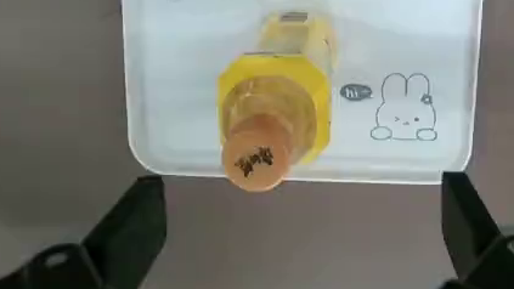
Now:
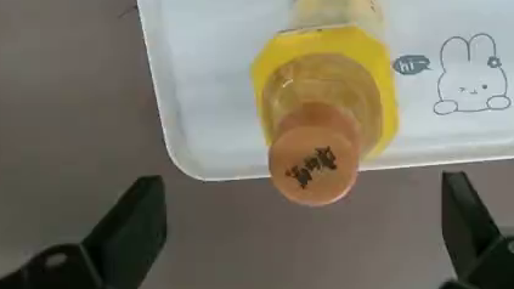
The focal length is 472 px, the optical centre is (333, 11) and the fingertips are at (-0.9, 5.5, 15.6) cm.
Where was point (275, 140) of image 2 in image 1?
[229, 139]
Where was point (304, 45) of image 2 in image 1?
[262, 67]
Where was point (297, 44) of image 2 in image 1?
[256, 65]
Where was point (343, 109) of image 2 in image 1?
[285, 122]
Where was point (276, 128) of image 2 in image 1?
[231, 130]
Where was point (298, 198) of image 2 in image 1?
[240, 184]
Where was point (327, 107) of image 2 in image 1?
[273, 118]
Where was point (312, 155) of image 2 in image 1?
[255, 152]
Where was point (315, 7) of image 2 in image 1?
[278, 34]
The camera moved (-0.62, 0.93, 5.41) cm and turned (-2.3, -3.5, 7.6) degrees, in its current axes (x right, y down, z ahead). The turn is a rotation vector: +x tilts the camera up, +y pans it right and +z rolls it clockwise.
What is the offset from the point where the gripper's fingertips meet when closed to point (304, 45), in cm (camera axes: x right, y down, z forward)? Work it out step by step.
Same point in image 1: (262, 67)
Lens distortion: small
Without the rotation = (262, 67) rotated by (2.3, 3.5, -7.6) degrees = (298, 54)
Disparity in y = 54 - 45 = 9 px, too small to triangulate
Depth: about 19.0 cm
Right of the camera = (x - centre x) * depth / focal length = (304 - 333) * 19.0 / 472 = -1.2 cm
Down from the camera = (y - centre y) * depth / focal length = (45 - 11) * 19.0 / 472 = 1.4 cm
From the fingertips = (right, down, depth) - fingertips = (-1.2, 1.4, 19.0) - (-0.9, 5.5, 15.6) = (-0.3, -4.1, 3.4) cm
If I closed now, would that point be between the fingertips? no
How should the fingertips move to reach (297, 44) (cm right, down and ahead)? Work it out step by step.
Same point in image 1: (256, 65)
Lens distortion: small
Without the rotation = (256, 65) rotated by (2.3, 3.5, -7.6) degrees = (292, 53)
Disparity in y = 53 - 44 = 9 px, too small to triangulate
Depth: about 19.1 cm
Right of the camera = (x - centre x) * depth / focal length = (297 - 333) * 19.1 / 472 = -1.5 cm
Down from the camera = (y - centre y) * depth / focal length = (44 - 11) * 19.1 / 472 = 1.3 cm
From the fingertips = (right, down, depth) - fingertips = (-1.5, 1.3, 19.1) - (-0.9, 5.5, 15.6) = (-0.6, -4.2, 3.5) cm
If I closed now, would that point be between the fingertips? no
